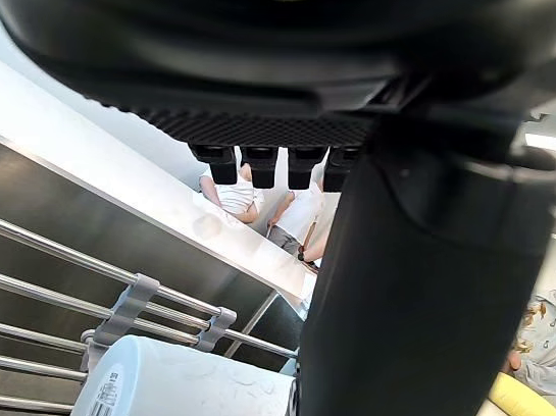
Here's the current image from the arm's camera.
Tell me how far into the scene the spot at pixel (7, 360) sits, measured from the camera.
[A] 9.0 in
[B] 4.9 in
A
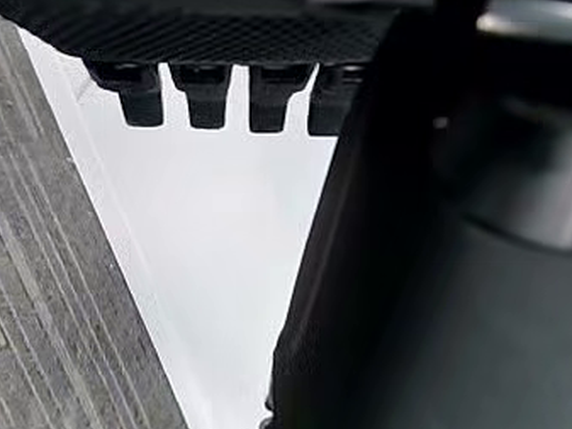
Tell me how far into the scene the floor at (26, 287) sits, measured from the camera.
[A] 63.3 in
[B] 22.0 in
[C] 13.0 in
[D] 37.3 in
B
